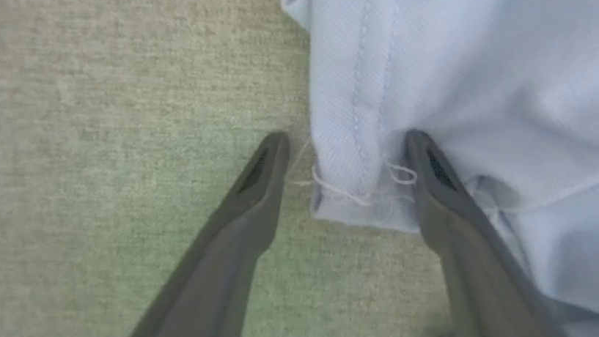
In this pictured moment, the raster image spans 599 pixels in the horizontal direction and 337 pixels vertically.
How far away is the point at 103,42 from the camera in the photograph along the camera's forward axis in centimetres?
8.9

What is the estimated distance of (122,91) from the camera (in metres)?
0.092

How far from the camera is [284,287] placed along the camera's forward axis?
10.8 centimetres

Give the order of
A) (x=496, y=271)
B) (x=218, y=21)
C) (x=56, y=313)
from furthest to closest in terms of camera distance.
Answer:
(x=56, y=313)
(x=218, y=21)
(x=496, y=271)

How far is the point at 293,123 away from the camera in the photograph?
9.3 cm

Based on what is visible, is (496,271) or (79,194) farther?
(79,194)

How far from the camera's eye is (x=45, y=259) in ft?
0.358

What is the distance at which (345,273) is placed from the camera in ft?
0.345

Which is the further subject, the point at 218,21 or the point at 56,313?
the point at 56,313

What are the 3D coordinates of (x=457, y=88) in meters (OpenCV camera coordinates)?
(0.044, -0.022, 0.092)

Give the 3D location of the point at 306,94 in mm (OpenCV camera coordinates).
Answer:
(2, -19, 90)

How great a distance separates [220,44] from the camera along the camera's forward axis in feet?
0.286

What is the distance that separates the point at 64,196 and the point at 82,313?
1.44 inches

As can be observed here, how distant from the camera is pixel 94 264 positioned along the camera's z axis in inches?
4.28

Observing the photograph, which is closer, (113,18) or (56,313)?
(113,18)

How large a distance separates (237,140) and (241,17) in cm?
3.1

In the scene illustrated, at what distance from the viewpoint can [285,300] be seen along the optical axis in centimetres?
10.9

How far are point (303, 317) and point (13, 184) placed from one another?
0.088 metres

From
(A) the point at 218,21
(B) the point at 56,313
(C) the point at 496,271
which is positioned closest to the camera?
(C) the point at 496,271

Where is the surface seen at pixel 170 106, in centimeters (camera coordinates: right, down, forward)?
(-3.3, -1.6, 9.3)

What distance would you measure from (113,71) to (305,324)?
0.288ft

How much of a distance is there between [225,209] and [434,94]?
0.061 m

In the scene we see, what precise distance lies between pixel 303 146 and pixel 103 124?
52 mm
